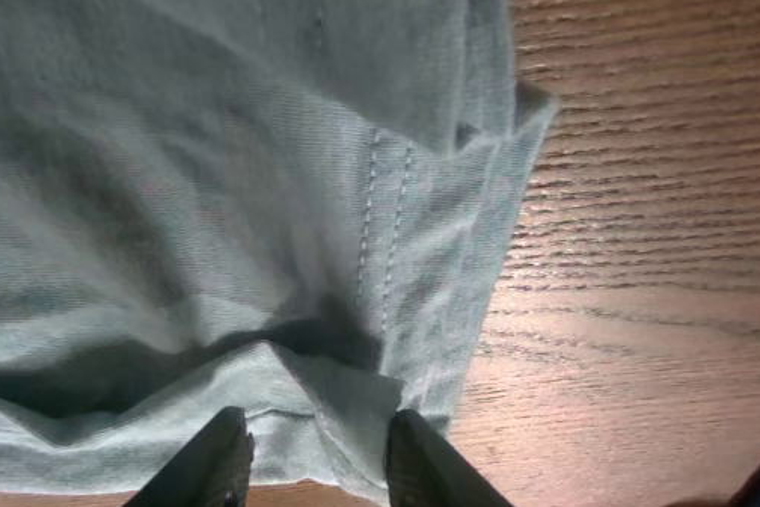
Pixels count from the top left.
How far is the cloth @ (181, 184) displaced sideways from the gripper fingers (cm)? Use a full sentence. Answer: Seen from the wrist camera, the cloth @ (181, 184) is offset from the fingertips by 2.4 centimeters to the left.
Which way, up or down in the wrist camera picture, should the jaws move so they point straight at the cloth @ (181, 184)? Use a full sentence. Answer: For the jaws to point directly at the cloth @ (181, 184), the camera frame direction is up.
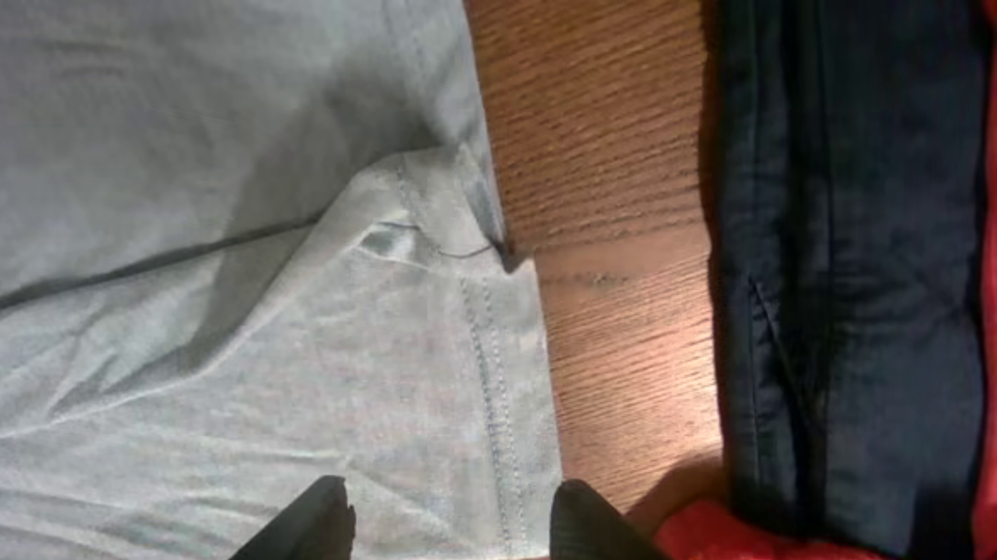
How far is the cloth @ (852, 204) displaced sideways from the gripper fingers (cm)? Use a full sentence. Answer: Seen from the wrist camera, the cloth @ (852, 204) is offset from the fingertips by 10.3 centimeters to the right.
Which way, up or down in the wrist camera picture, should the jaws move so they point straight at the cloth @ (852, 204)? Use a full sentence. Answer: For the jaws to point directly at the cloth @ (852, 204), the camera frame direction is up.
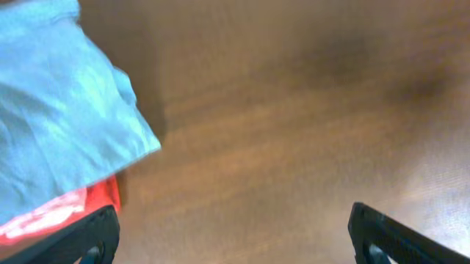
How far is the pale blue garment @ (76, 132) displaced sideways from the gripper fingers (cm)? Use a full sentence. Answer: Seen from the wrist camera, the pale blue garment is offset from the fingertips by 14.9 centimeters to the left.
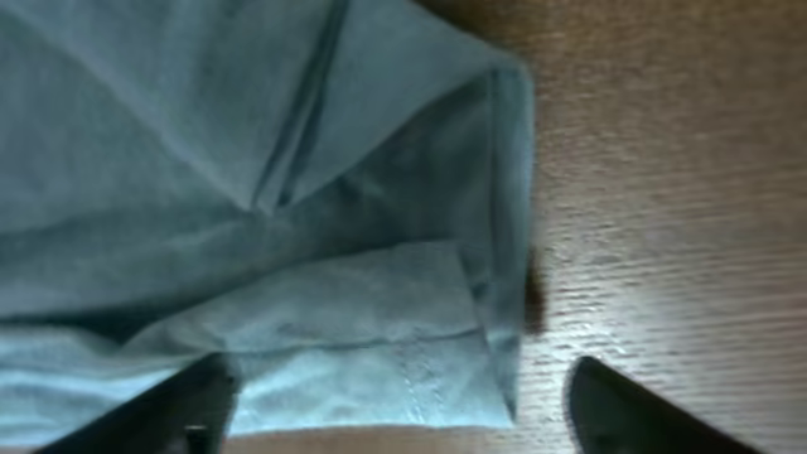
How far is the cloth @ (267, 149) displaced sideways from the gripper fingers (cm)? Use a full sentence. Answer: Seen from the wrist camera, the cloth is offset from the fingertips by 2.8 centimeters to the left.
